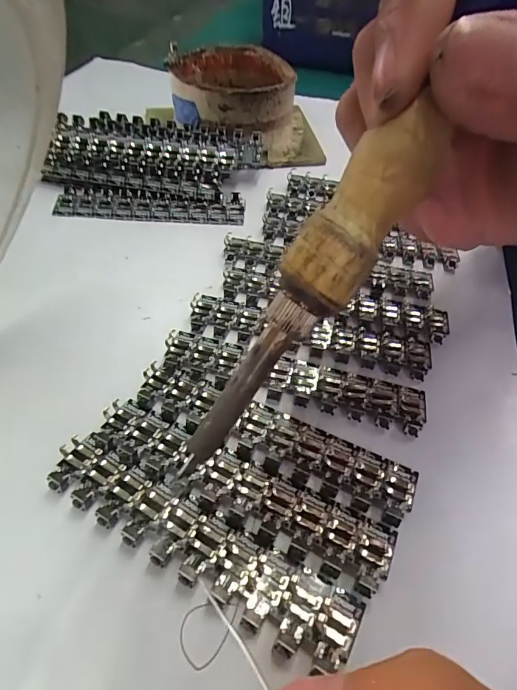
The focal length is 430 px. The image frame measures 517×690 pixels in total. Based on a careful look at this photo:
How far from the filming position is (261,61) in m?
0.31

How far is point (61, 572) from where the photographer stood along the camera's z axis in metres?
0.13

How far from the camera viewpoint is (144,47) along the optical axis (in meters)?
0.42

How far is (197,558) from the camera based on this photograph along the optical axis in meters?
0.13

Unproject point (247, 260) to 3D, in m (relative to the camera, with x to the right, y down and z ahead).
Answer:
(-0.006, -0.044, 0.227)

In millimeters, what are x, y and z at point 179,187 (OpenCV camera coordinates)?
(-47, -94, 256)

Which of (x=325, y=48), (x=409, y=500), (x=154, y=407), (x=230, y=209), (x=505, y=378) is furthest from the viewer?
(x=325, y=48)

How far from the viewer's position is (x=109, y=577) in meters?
0.13

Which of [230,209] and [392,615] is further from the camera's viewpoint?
[230,209]

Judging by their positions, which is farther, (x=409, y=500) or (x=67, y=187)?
(x=67, y=187)

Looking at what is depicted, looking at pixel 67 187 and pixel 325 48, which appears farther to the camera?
pixel 325 48

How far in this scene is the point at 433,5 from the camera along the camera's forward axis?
0.09 m

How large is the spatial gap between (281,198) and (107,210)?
0.341ft

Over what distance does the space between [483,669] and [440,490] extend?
5.1 centimetres

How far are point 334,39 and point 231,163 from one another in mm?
235

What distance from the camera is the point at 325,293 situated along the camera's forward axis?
0.10 metres

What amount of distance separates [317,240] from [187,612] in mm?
113

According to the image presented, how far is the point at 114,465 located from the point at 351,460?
8.6 centimetres

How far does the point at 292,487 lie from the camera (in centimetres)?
15.2

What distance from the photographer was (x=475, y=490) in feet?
0.51

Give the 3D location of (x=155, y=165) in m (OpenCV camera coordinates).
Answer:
(-0.061, -0.107, 0.256)

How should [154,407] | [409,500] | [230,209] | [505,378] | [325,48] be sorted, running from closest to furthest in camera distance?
[409,500]
[154,407]
[505,378]
[230,209]
[325,48]

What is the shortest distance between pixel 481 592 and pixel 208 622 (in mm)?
85
